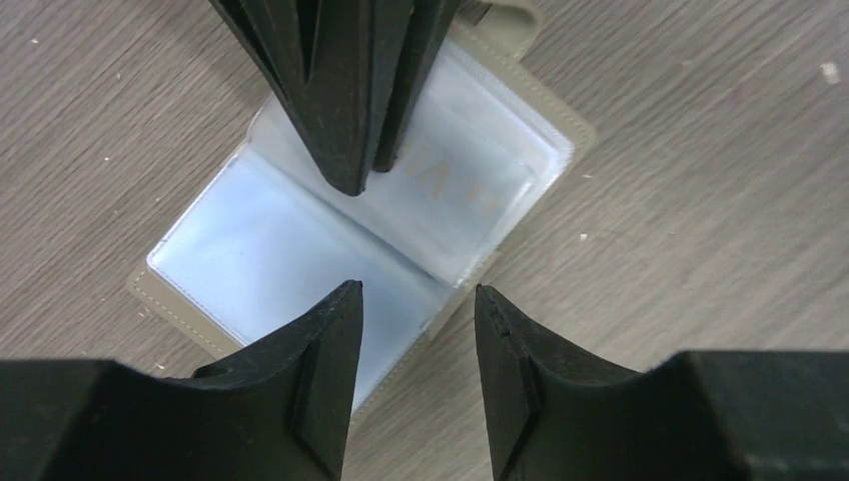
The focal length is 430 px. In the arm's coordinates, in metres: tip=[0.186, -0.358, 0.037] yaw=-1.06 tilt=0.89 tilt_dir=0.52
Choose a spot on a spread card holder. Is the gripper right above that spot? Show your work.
Spread card holder: pixel (259, 252)
Where the gripper would land: (418, 289)
Offset right in the picture ≈ -0.058 m
Offset up in the picture ≈ 0.015 m
Picture right, in the arm's axes = (cos(yaw), sin(yaw)) = (cos(-1.06), sin(-1.06)) = (0.489, -0.872)
Picture up, in the arm's axes = (-sin(yaw), cos(yaw)) = (0.872, 0.489)
Move = offset right · picture right + offset up · picture up = -0.058 · (0.489, -0.872) + 0.015 · (0.872, 0.489) = (-0.015, 0.058) m
Target = tip + move = (0.186, -0.358) + (-0.015, 0.058) = (0.171, -0.300) m
Distance to move = √((-0.015)² + 0.058²) = 0.060 m
Lined up (within 0.02 m)? 0.060 ≥ 0.02, so no
